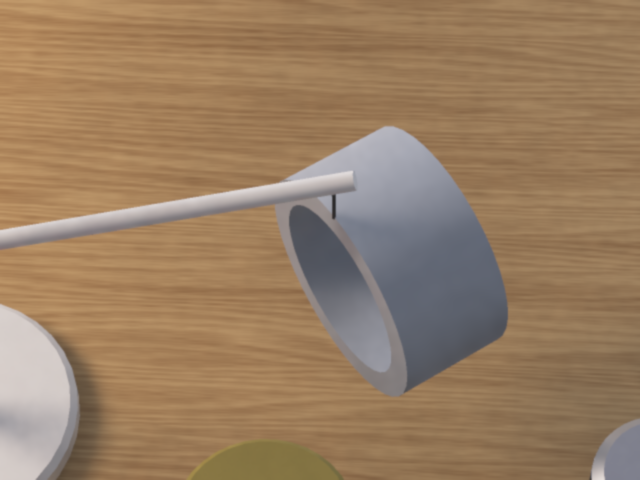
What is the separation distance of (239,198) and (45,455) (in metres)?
0.190

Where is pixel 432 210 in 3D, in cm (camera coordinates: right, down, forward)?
(4.3, -1.1, 75.4)

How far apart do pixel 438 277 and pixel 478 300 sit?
0.021 m

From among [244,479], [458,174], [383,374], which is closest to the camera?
[244,479]

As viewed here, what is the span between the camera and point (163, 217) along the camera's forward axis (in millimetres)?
743

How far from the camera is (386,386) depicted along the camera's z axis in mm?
798

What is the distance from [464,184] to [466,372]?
0.340ft

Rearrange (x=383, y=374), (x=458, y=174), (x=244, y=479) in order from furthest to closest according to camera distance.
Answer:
(x=458, y=174) > (x=383, y=374) > (x=244, y=479)

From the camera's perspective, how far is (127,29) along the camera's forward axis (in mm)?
1008

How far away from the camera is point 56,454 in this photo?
86.4 cm

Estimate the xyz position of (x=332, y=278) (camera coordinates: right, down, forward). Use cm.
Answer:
(0.5, 1.6, 83.0)

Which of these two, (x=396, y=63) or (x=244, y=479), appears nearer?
(x=244, y=479)

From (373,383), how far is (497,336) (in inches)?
2.27

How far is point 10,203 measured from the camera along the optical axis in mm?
951

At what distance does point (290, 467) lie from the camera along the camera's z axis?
2.364ft

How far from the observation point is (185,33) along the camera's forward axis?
1.006m

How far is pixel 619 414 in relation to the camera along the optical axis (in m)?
0.886

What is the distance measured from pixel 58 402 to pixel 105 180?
130mm

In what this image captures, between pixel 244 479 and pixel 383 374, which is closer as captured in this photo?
pixel 244 479

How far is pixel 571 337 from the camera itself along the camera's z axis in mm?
908

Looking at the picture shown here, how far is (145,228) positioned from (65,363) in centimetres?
8.7

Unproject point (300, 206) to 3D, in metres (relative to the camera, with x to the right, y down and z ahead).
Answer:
(-0.008, -0.014, 0.802)

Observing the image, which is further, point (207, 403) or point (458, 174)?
point (458, 174)
